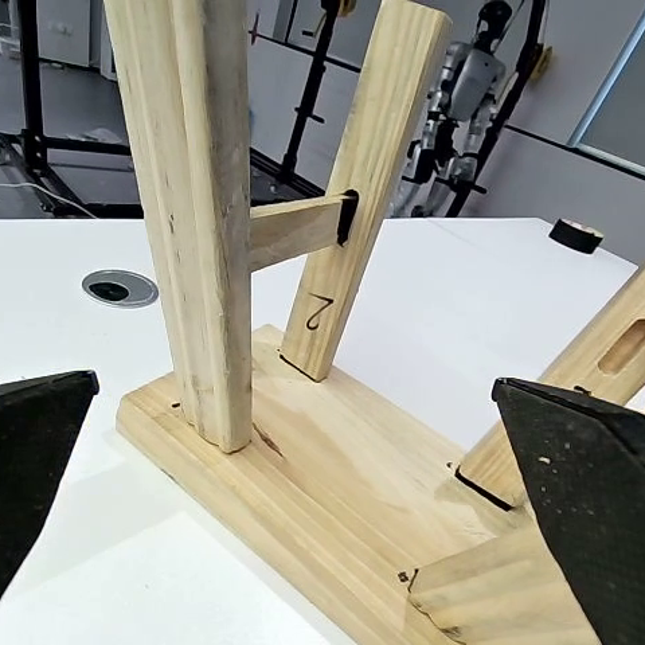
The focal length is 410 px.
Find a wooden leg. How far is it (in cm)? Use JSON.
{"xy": [410, 32], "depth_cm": 19.3}
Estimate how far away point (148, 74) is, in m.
0.112
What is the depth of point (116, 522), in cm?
19.4
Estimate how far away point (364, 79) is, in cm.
20.8
